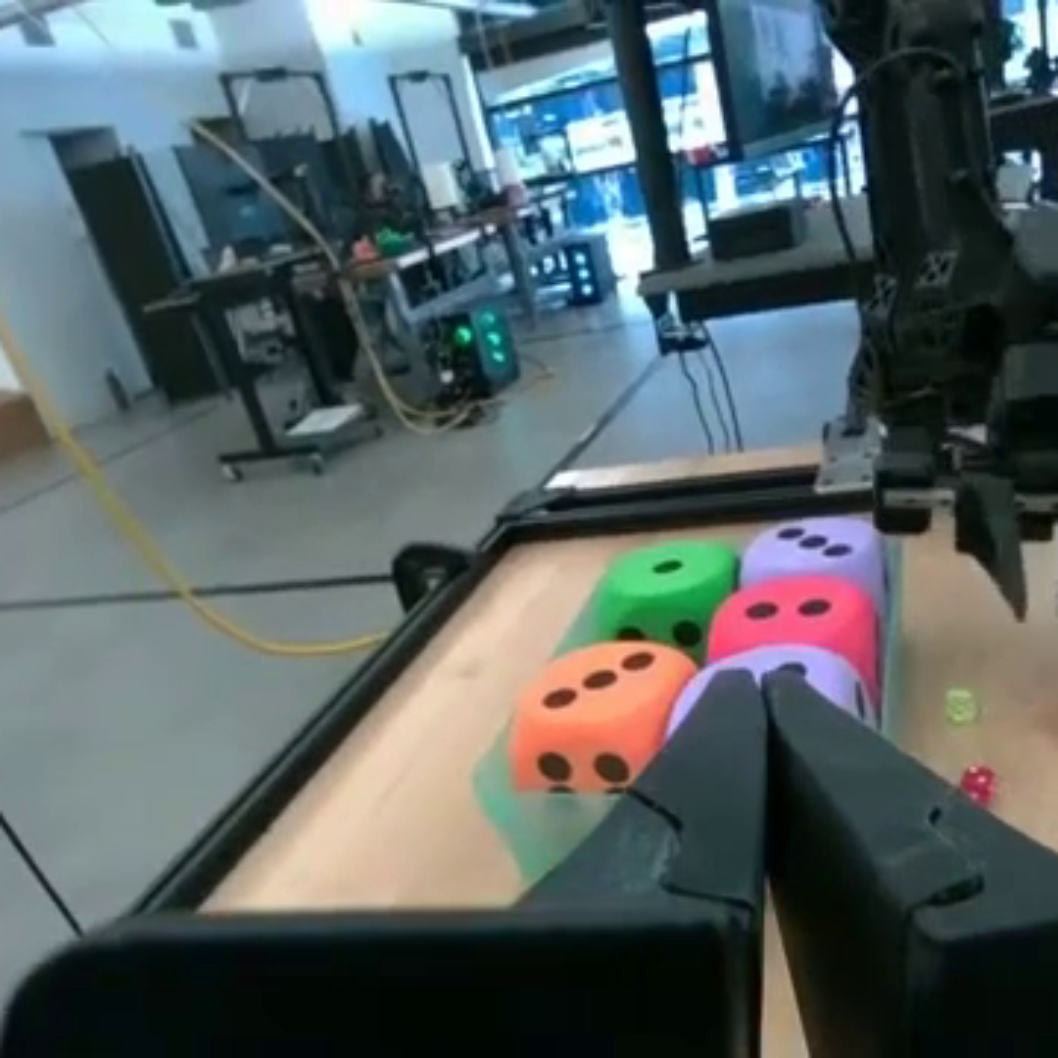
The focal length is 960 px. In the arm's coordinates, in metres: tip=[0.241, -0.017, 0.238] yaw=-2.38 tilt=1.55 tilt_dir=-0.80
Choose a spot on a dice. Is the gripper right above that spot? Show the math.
Dice: at (586, 736)
Going straight down, the gripper lands: below the image
Offset right in the image ≈ -0.078 m
Offset up in the image ≈ 0.265 m
Image right, in the arm's axes = (cos(yaw), sin(yaw)) = (cos(-2.38), sin(-2.38)) = (-0.724, -0.690)
Image up, in the arm's axes = (-sin(yaw), cos(yaw)) = (0.690, -0.724)
Move = offset right * image right + offset up * image up = -0.078 * (-0.724, -0.690) + 0.265 * (0.690, -0.724) = (0.239, -0.138) m
New position = tip + move = (0.241, -0.017) + (0.239, -0.138) = (0.480, -0.155) m
Length of the move = sqrt(0.239^2 + (-0.138)^2) = 0.276 m
Lined up (within 0.02 m)? 0.276 >= 0.02, so no
